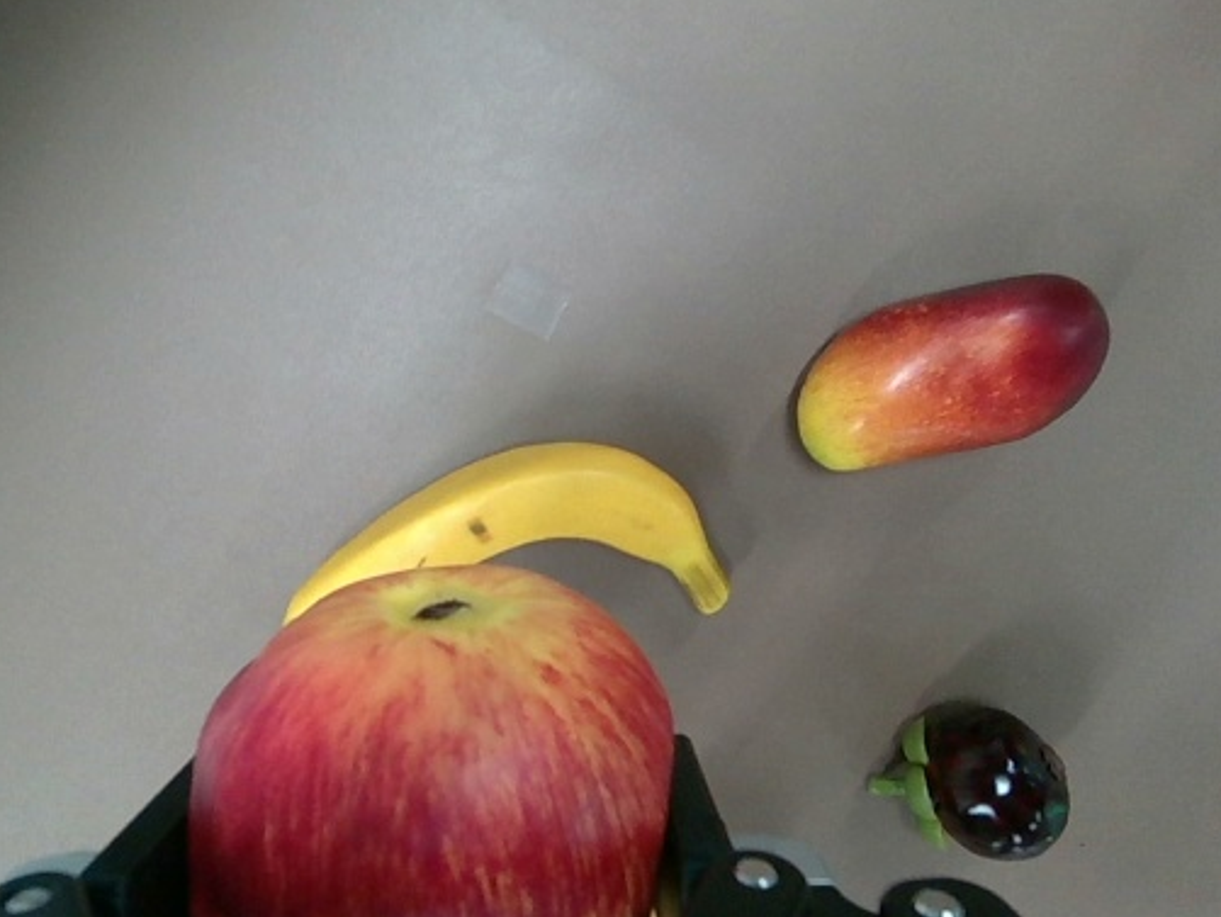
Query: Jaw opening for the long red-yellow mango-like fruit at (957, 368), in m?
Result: Approximately 0.062 metres
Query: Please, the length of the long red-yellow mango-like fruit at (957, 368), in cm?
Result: Approximately 11.7 centimetres
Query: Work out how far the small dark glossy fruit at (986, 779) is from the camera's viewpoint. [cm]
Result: Approximately 38.4 centimetres
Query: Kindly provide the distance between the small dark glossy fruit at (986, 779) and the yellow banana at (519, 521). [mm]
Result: Approximately 220 millimetres
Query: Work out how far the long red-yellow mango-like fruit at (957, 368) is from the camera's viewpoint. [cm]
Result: Approximately 35.0 centimetres
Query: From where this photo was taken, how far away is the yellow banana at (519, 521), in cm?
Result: Approximately 37.3 centimetres
